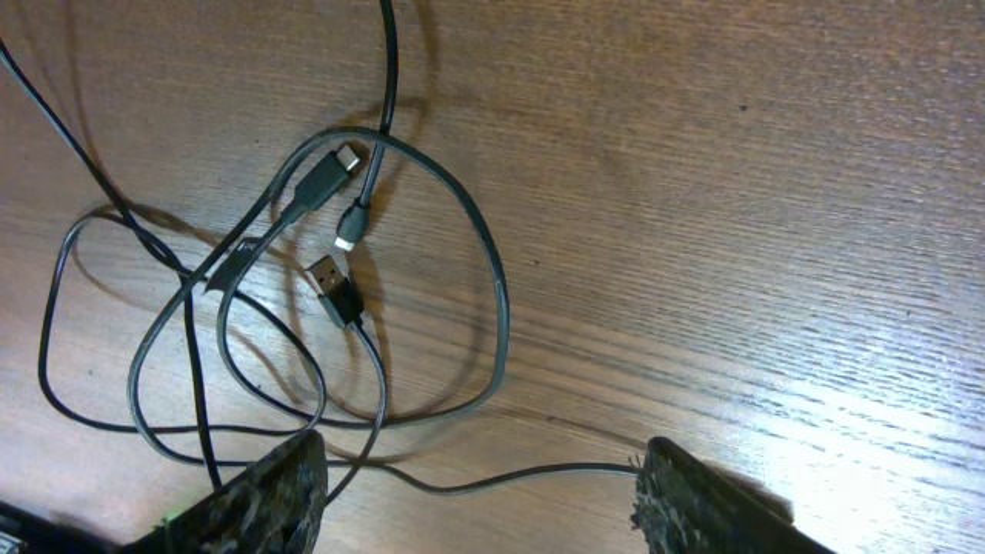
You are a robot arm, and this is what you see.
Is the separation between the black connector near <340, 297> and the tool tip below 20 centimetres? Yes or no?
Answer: Yes
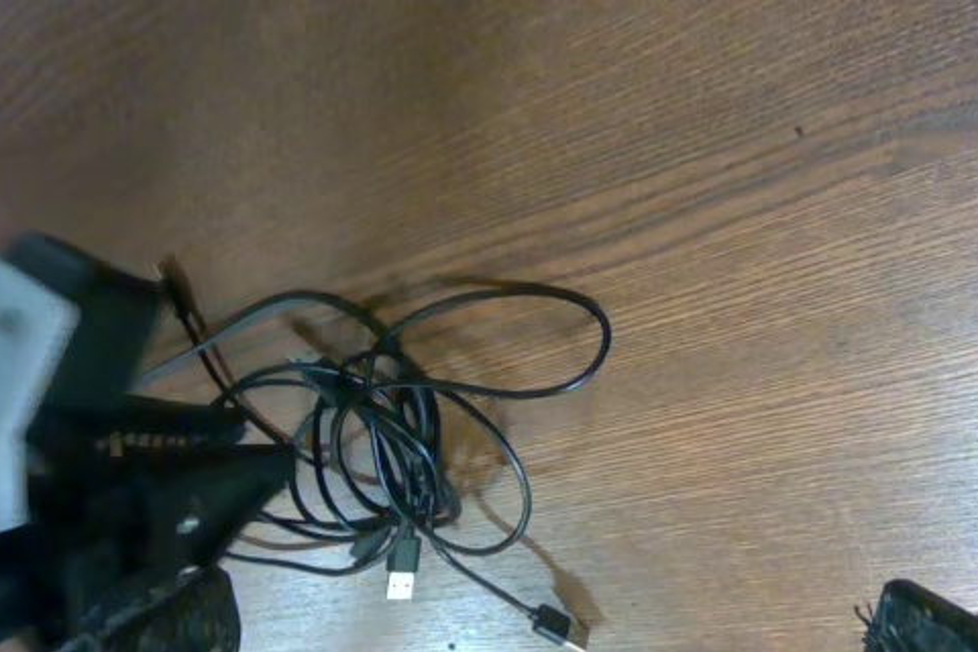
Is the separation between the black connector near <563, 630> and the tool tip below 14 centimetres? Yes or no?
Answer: No
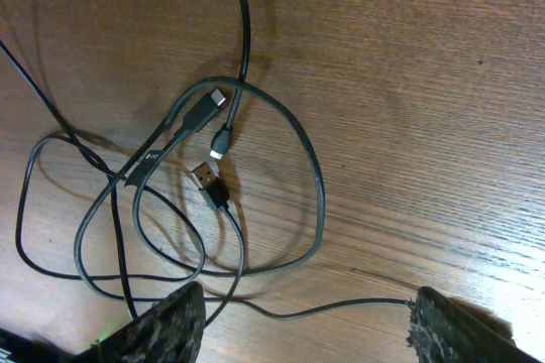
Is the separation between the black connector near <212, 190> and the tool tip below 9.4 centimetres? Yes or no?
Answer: No
